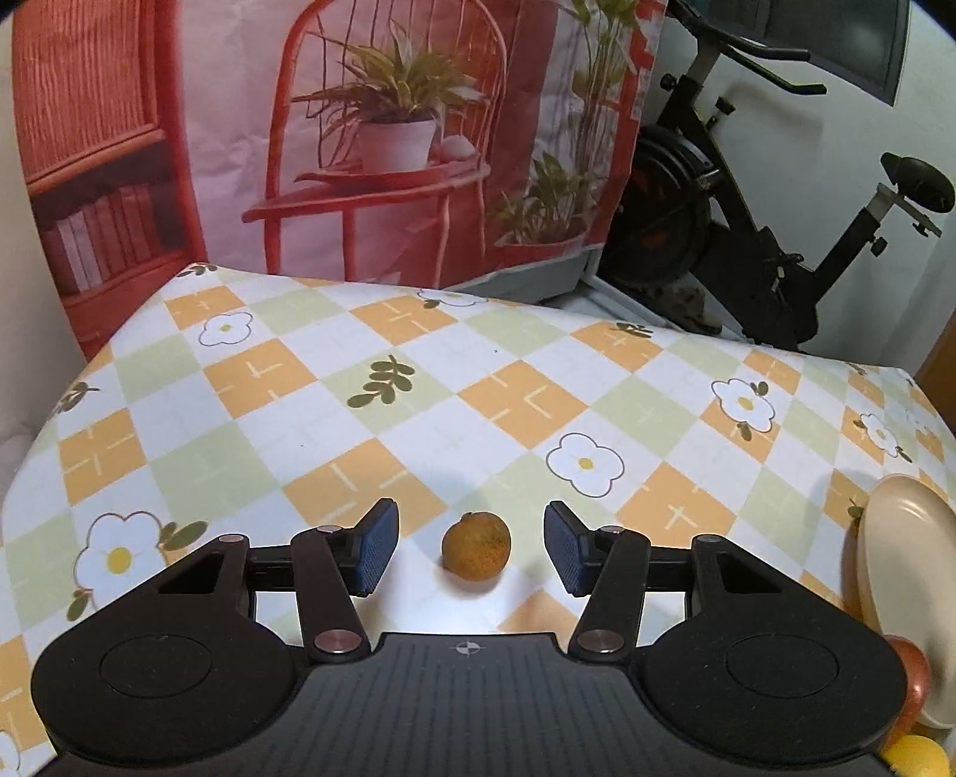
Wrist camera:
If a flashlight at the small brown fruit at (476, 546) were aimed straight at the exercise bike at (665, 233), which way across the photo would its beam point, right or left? Right.
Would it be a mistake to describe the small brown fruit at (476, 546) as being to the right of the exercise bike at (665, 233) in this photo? Yes.
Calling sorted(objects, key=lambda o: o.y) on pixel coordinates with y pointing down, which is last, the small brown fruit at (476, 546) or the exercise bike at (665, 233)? The small brown fruit.
